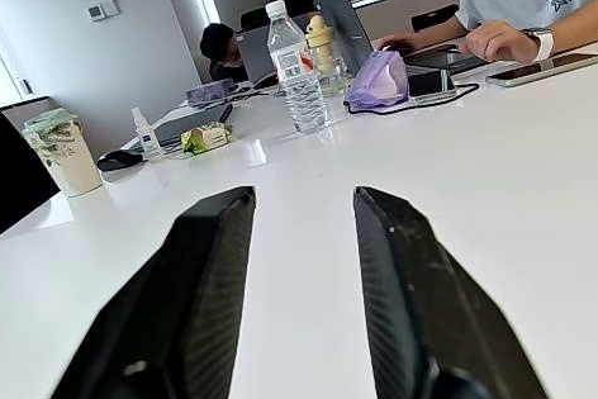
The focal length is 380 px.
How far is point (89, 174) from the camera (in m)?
0.728
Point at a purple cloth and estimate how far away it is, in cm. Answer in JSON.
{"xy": [379, 80], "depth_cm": 70.6}
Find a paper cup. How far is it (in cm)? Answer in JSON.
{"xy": [62, 148], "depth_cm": 69.3}
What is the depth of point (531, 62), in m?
0.687
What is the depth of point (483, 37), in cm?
69.1
